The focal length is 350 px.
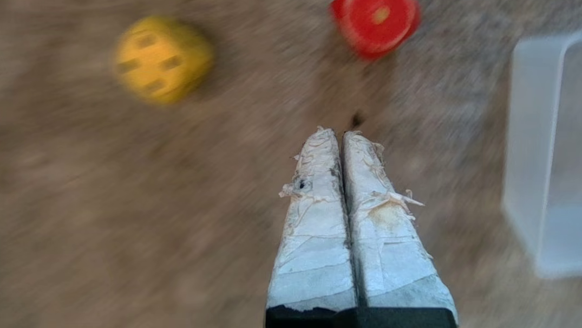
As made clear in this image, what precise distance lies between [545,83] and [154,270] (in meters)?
0.416

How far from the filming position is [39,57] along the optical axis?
0.332 meters

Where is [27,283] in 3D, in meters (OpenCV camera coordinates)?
(-0.317, 0.144, 0.435)

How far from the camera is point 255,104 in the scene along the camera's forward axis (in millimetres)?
323

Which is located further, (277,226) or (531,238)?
(277,226)

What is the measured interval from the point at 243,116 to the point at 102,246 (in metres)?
0.230

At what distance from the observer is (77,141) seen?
35.8cm

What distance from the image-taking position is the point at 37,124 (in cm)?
35.7

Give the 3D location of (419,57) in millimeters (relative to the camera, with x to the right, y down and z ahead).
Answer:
(109, -91, 291)

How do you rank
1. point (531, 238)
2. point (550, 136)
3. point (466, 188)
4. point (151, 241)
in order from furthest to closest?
point (151, 241), point (466, 188), point (531, 238), point (550, 136)

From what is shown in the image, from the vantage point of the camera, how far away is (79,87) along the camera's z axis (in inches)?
13.30

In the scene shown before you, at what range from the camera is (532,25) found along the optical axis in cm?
27.2

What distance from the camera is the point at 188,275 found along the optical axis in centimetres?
40.2

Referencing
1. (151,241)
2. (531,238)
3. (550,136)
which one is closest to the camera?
(550,136)

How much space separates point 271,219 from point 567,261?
26.2 centimetres

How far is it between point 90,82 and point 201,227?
6.98 inches

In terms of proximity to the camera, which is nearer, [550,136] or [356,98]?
[550,136]

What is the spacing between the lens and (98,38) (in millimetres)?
319

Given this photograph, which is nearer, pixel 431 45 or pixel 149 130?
pixel 431 45

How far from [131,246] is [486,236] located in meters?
0.381

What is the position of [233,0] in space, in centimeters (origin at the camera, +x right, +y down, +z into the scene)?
(-4.9, -13.7, 29.4)

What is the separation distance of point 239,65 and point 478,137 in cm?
22.6

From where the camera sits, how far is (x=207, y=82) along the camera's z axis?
0.321 m
